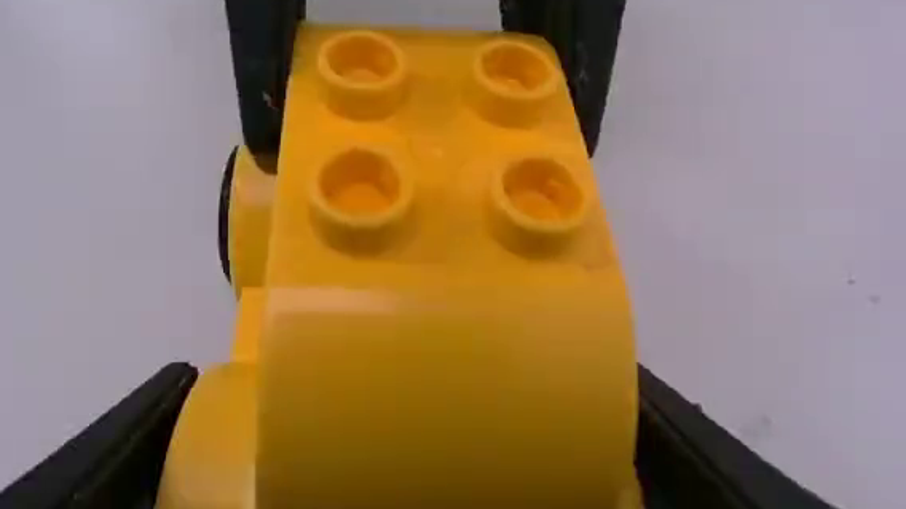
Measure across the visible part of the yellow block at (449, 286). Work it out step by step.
True size ≈ 3.3 cm
Opposite edges: (265, 281), (624, 292)
Size in the image = √((624 − 265)² + (292 − 281)²) = 359 px
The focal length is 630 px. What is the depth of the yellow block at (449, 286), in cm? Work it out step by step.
Depth = focal length × true size ÷ size in the image = 630 × 3.3 ÷ 359 = 5.8 cm
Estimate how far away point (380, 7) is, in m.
0.179
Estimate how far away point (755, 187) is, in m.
0.140
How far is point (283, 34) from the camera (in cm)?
7.6
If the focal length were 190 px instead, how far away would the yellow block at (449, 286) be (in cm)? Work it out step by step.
Depth = focal length × true size ÷ size in the image = 190 × 3.3 ÷ 359 = 1.7 cm
